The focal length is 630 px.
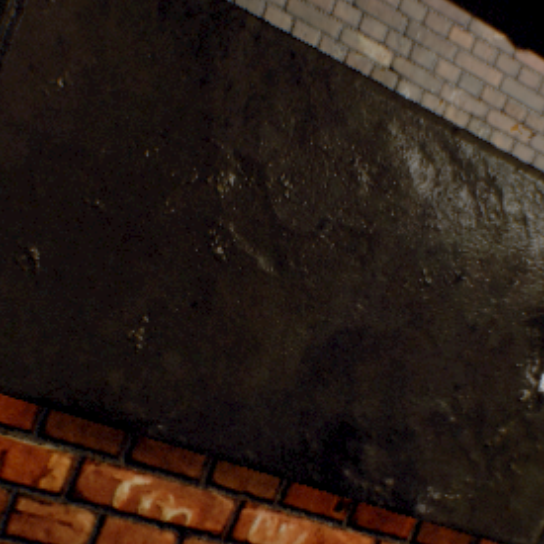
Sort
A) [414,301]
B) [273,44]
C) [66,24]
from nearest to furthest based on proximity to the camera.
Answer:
1. [66,24]
2. [273,44]
3. [414,301]

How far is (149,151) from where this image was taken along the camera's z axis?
40.1 inches

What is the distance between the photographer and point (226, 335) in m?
1.08

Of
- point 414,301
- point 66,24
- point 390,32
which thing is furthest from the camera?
point 390,32

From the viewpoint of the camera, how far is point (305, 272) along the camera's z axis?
1094mm

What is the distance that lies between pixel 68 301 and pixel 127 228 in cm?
15

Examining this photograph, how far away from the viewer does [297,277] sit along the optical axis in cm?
109

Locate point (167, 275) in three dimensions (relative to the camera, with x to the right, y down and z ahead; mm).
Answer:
(-170, 12, 1043)

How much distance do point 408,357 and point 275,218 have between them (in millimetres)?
356

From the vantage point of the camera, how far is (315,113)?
3.51 feet

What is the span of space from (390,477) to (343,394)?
0.67 ft

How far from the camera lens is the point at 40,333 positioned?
3.31 ft

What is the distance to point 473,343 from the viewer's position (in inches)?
46.5

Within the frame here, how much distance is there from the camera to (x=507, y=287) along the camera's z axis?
3.88ft

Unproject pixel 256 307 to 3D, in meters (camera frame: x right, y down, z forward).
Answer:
(-0.03, 0.07, 1.08)

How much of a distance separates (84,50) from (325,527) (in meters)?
0.96

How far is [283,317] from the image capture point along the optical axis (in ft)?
3.59

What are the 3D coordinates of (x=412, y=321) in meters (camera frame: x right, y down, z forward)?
(0.26, 0.10, 1.15)

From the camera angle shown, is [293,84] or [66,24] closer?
[66,24]

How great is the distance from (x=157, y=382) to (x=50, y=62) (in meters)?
0.51

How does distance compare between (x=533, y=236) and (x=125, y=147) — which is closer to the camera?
(x=125, y=147)

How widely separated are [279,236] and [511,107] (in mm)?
3031

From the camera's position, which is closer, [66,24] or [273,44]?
[66,24]
